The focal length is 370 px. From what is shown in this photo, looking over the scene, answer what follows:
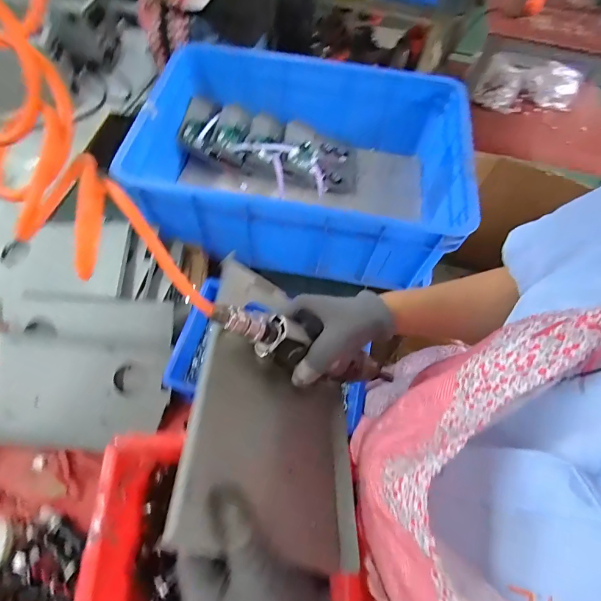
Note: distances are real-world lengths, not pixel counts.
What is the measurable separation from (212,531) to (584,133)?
90.97 inches

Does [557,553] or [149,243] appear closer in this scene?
[557,553]

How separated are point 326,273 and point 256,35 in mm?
807

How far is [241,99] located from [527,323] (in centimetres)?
82.0

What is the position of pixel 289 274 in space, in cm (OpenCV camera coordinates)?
(-2.4, -5.2, 74.5)

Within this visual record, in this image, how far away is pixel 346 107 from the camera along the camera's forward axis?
851 mm

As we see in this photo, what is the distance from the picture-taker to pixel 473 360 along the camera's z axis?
0.844 ft

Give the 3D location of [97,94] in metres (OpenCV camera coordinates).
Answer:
(-0.551, -0.555, 0.969)

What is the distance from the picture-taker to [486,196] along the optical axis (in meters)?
1.126

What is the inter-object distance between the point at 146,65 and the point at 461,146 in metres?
0.835

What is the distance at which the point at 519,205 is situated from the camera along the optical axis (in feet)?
3.690

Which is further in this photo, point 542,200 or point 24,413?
point 542,200

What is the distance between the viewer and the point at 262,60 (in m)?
0.777

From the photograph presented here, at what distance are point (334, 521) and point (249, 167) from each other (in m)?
0.717

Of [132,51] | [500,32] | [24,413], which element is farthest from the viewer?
[500,32]

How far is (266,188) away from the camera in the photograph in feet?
2.637

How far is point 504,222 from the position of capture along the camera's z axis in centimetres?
118.7

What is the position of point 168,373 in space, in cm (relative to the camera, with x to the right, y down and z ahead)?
(-20.5, 11.2, 55.0)

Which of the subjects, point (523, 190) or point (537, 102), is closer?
point (523, 190)

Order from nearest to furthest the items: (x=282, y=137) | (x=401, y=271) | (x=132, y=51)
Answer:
1. (x=401, y=271)
2. (x=282, y=137)
3. (x=132, y=51)

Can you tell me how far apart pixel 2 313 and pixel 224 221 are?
38.2 centimetres

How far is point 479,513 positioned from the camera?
0.200 metres

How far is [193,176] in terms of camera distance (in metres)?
0.829
